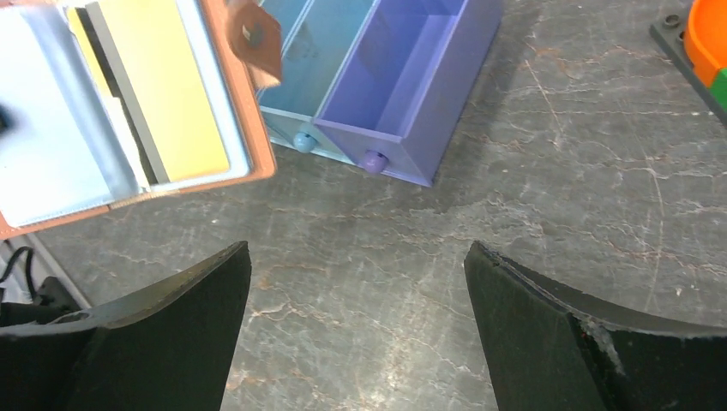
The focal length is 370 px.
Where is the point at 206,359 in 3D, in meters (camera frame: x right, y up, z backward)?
(-0.044, -0.043, -0.105)

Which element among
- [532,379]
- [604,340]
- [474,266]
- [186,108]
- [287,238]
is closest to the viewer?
[604,340]

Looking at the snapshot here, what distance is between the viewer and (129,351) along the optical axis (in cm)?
7.0

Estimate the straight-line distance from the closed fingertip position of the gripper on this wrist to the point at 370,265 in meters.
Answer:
0.147

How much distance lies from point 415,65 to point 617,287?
236 millimetres

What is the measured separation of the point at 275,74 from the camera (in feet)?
0.593

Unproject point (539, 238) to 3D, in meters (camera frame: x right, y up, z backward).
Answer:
(0.117, -0.021, -0.243)

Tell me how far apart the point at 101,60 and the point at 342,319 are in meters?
0.222

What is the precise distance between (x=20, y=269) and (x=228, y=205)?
1.288 feet

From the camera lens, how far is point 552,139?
0.262 metres

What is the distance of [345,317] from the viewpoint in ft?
0.941

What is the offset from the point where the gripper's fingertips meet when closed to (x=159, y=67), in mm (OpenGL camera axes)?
(-93, 82, -21)

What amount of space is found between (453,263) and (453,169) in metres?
0.074

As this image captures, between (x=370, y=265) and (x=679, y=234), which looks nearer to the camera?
(x=679, y=234)

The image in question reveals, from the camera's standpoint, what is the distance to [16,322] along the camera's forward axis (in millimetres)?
394

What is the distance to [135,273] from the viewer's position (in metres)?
0.429

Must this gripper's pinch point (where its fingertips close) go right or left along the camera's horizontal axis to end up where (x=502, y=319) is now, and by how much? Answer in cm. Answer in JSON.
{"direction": "right", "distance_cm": 4.3}

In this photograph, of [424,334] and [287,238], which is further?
[287,238]

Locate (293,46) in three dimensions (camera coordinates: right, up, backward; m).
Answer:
(-0.060, 0.141, -0.324)

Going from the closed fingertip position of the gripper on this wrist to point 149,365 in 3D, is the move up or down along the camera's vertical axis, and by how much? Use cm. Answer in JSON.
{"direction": "down", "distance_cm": 1.7}

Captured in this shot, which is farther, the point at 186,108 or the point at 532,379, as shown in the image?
the point at 186,108

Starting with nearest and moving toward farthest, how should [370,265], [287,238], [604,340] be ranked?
1. [604,340]
2. [370,265]
3. [287,238]

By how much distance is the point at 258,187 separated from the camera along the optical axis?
384mm

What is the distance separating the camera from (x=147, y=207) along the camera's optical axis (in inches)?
18.30

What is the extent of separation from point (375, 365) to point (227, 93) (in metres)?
0.203

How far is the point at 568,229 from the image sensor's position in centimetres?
23.7

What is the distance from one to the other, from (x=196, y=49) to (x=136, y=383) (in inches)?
5.68
